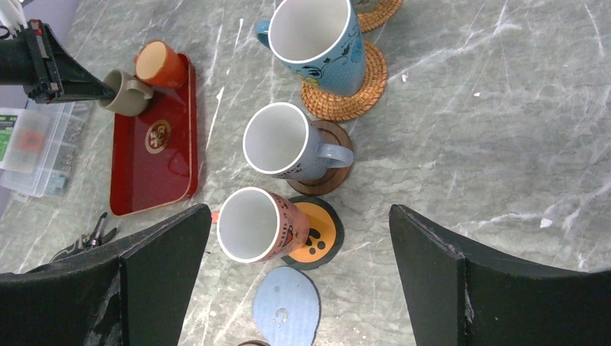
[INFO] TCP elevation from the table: 194 millimetres
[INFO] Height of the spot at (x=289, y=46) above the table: 91 millimetres
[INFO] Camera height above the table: 328 millimetres
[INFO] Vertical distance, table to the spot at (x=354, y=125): 0 millimetres
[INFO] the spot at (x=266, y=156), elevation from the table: 76 millimetres
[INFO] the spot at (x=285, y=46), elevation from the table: 97 millimetres
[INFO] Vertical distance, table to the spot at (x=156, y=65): 57 millimetres
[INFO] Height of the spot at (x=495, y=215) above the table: 0 millimetres
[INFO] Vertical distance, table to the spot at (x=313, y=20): 85 millimetres
